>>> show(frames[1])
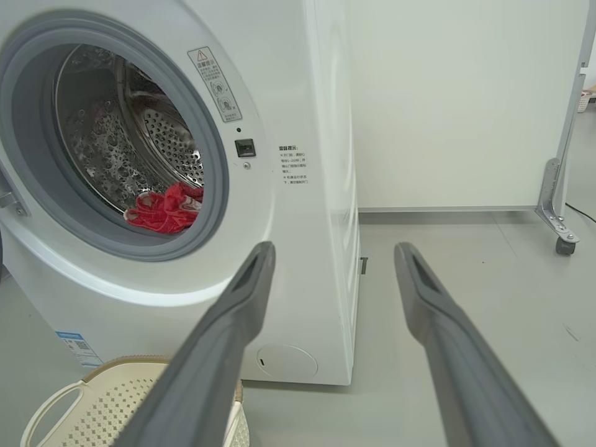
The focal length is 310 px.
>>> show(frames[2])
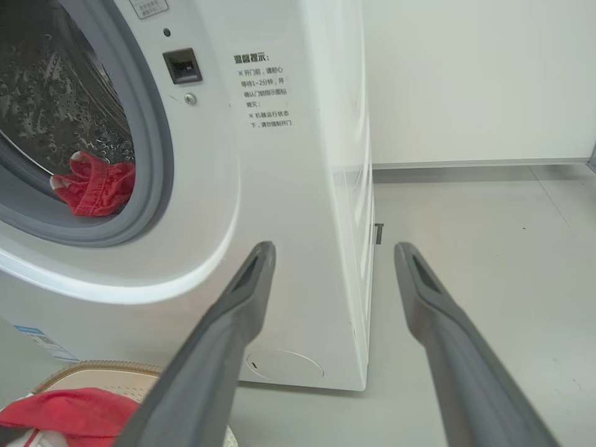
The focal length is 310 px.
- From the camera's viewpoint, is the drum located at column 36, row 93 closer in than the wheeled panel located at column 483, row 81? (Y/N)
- Y
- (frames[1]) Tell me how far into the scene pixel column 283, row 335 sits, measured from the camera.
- It's roughly 0.479 meters from the lens.
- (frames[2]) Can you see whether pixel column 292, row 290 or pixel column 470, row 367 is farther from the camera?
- Pixel column 292, row 290 is the more distant one.
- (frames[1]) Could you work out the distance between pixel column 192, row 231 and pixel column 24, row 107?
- Around 0.267 meters.
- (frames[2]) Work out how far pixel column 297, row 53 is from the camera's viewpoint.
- Approximately 0.170 meters.
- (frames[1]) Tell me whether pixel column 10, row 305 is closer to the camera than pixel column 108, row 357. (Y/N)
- N
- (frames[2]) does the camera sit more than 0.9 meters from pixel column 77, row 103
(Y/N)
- N
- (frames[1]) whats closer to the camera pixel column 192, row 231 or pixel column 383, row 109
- Pixel column 192, row 231 sits closer.
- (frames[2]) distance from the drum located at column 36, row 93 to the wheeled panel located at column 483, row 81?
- About 0.841 meters apart.
